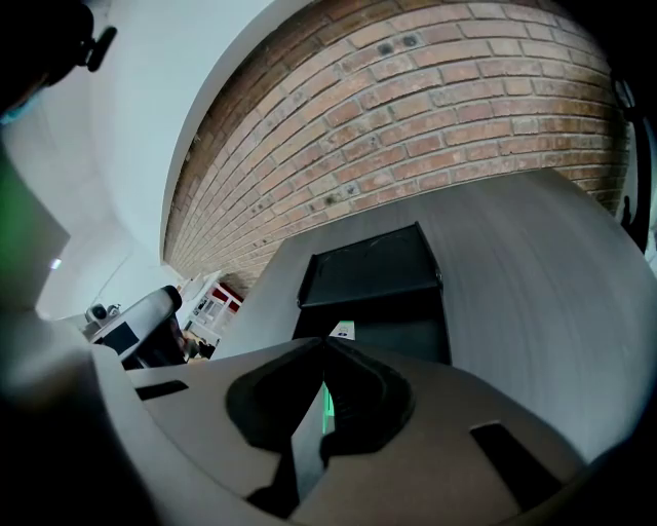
Query: please estimate depth for the container at 370,267
Answer in millimeters.
Result: 260 millimetres
Query: what depth is the spot at 272,283 at
Answer in millimeters.
Result: 541 millimetres
Query: How far is the spot at 429,215 from me, looking through this camera in millimeters?
Result: 360 millimetres
